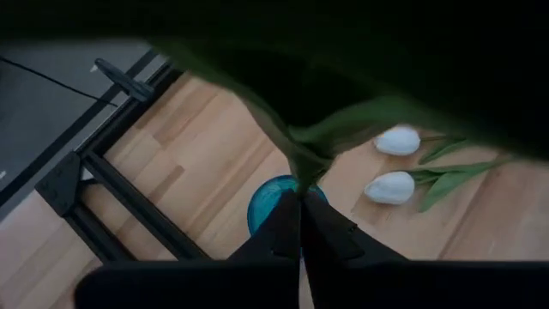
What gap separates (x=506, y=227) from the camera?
276 millimetres

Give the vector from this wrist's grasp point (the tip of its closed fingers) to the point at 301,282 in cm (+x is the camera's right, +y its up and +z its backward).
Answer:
(1.6, -11.0, -17.4)

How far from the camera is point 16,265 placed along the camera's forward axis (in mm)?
332

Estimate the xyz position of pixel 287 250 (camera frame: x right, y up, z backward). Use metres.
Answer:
(0.003, -0.021, -0.062)

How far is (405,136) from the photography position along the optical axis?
0.30 m

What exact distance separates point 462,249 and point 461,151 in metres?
0.11

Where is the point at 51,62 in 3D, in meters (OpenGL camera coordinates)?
(-1.332, 0.563, -1.631)

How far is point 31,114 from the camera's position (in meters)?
1.51

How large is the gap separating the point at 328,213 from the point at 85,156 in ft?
1.23

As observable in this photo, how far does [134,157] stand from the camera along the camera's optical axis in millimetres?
364

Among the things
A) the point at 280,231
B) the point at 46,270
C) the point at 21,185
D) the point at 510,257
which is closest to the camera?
the point at 280,231

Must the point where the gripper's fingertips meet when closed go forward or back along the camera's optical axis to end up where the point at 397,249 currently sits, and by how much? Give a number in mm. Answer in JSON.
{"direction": "forward", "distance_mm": 173}

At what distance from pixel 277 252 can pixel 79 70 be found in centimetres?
196.2

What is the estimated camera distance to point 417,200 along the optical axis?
296 mm

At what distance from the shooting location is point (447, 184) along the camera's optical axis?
29.6cm

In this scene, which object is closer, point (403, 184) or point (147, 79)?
point (403, 184)

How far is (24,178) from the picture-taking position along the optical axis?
140.5 centimetres

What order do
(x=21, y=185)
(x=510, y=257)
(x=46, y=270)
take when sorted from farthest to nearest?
1. (x=21, y=185)
2. (x=46, y=270)
3. (x=510, y=257)

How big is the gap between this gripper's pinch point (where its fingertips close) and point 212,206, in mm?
235

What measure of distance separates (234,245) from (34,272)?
244 millimetres

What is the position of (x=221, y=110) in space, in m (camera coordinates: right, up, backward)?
(-0.073, 0.062, -0.371)

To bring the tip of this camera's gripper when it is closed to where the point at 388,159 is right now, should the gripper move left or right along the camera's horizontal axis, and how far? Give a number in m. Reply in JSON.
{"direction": "right", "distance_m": 0.118}

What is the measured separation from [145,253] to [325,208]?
0.971ft

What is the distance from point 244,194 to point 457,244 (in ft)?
0.75

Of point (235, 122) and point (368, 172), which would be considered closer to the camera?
point (368, 172)

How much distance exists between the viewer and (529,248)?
267mm

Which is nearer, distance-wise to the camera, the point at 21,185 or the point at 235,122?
the point at 235,122
